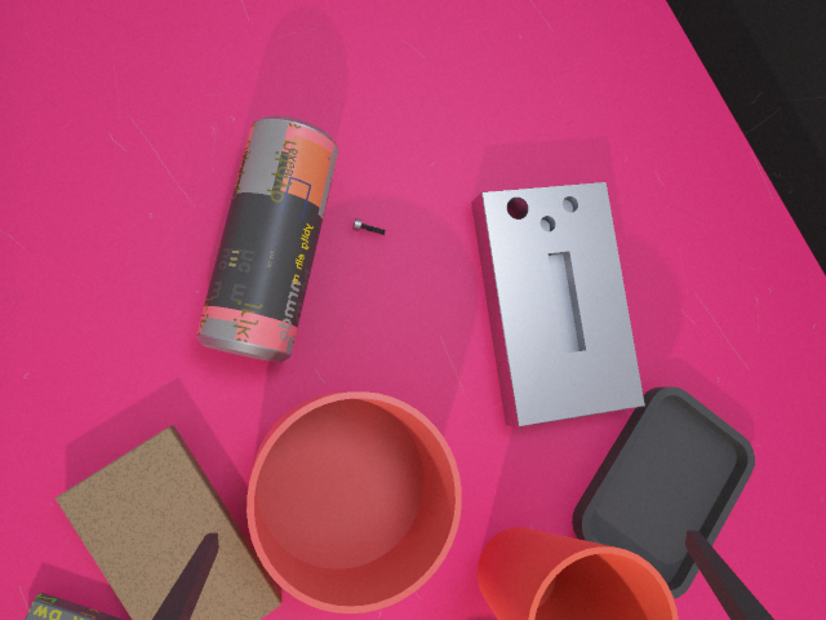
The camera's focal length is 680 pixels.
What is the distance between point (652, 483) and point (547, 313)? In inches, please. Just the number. 5.4
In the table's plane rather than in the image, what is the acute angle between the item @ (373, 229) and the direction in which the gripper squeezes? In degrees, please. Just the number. 14
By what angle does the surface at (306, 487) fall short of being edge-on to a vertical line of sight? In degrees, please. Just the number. 90
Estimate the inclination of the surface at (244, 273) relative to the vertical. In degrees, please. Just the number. 73
